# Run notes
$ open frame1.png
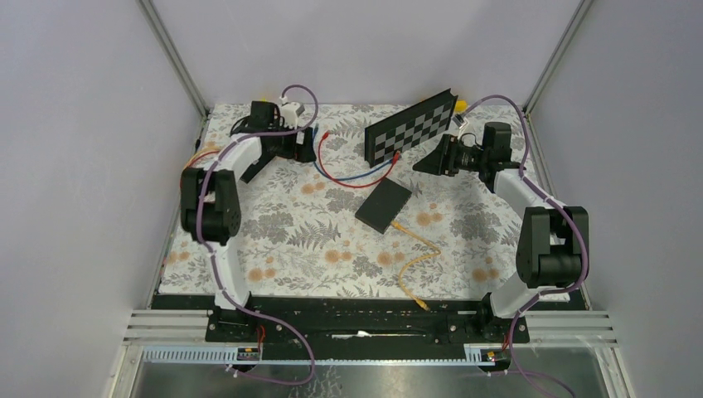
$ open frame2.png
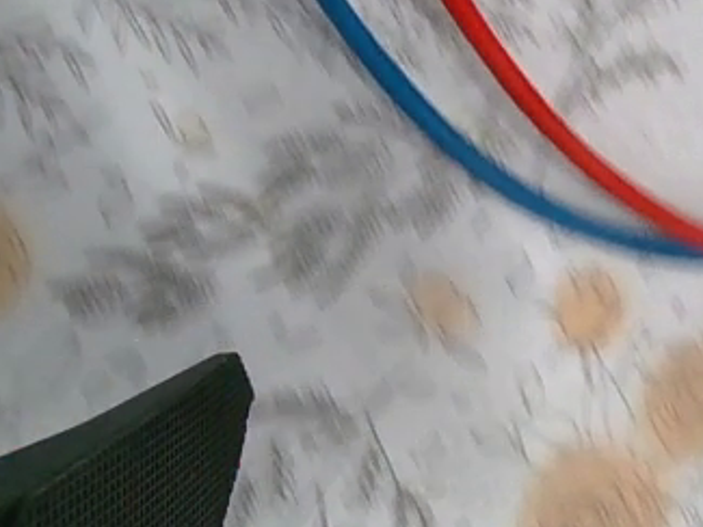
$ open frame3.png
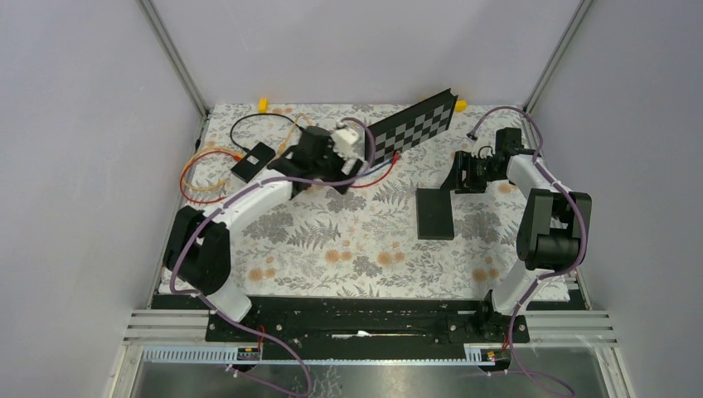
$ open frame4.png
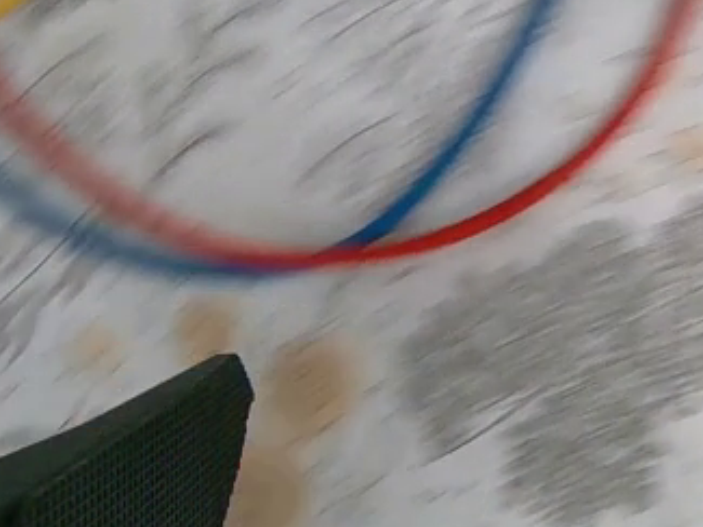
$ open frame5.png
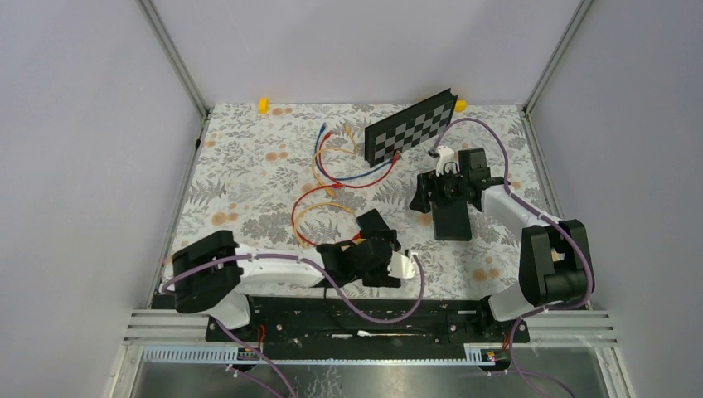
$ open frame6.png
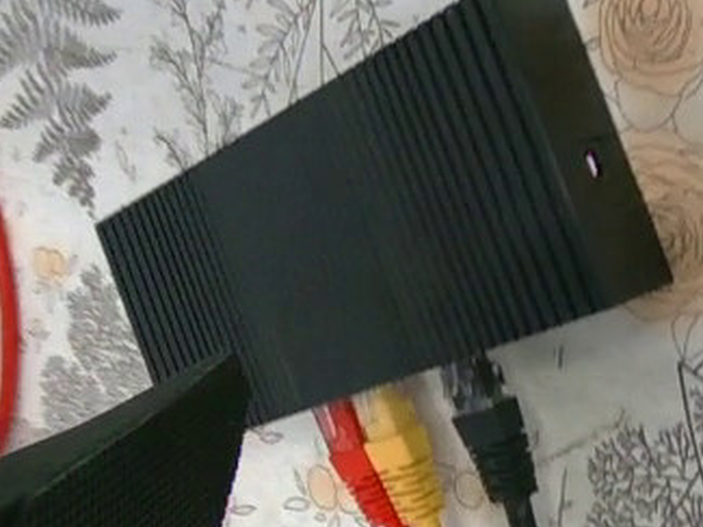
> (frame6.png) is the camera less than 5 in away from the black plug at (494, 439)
No.
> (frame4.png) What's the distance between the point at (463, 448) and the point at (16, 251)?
About 6.4 in.
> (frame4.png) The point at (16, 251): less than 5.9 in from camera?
No.
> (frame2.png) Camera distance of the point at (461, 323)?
About 8.9 in.
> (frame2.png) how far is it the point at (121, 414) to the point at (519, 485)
About 5.3 in.
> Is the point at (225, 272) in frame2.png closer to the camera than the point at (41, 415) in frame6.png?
Yes.
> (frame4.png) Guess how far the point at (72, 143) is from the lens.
About 12.9 in.
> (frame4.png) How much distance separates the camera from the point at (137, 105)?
About 12.7 in.
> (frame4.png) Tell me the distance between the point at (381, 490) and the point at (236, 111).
About 5.1 in.
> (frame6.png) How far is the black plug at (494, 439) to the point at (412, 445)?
About 1.0 in.
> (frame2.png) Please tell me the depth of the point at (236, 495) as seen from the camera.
About 9.0 in.
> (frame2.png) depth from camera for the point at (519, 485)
About 9.1 in.
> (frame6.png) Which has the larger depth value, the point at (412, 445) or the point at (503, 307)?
The point at (412, 445).
